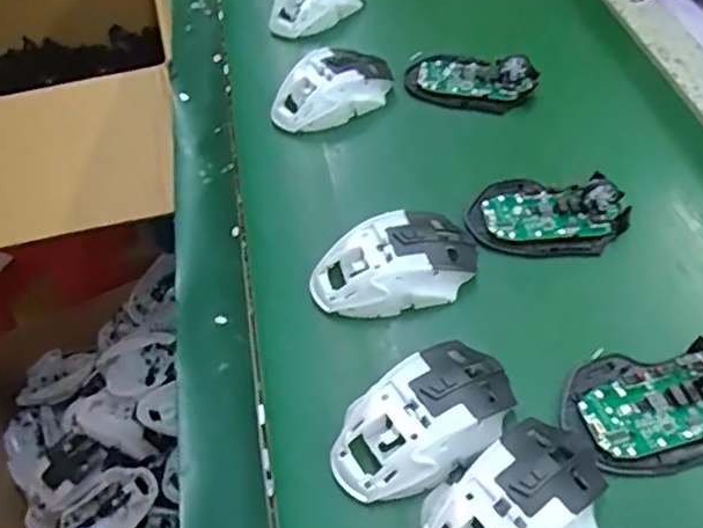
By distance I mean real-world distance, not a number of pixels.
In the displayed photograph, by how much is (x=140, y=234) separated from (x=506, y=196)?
0.93 metres

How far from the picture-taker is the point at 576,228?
18.67 inches

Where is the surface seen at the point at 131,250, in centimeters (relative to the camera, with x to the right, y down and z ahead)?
(-44.0, -2.7, 128.4)

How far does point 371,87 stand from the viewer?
57.0cm

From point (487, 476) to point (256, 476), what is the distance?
13.4cm

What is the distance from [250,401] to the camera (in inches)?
16.07

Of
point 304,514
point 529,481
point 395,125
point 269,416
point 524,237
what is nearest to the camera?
point 529,481

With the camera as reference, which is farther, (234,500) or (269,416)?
(269,416)

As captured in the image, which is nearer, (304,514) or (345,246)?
(304,514)

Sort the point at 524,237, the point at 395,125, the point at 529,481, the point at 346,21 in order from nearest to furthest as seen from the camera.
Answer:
the point at 529,481 → the point at 524,237 → the point at 395,125 → the point at 346,21

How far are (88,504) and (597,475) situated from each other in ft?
1.99

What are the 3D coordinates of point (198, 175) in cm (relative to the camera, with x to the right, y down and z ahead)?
(-12.4, -7.2, 52.0)

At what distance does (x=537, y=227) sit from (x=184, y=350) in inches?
10.51

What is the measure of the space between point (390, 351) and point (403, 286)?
0.144ft

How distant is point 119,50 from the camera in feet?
3.50

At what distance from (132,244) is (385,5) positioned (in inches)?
31.02

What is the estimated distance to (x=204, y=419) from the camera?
394 mm

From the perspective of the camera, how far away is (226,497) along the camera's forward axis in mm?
367

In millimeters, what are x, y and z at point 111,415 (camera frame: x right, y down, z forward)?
(-286, 180, 768)

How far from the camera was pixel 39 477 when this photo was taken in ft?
2.44

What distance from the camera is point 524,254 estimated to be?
47.1cm

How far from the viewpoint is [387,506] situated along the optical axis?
365 millimetres
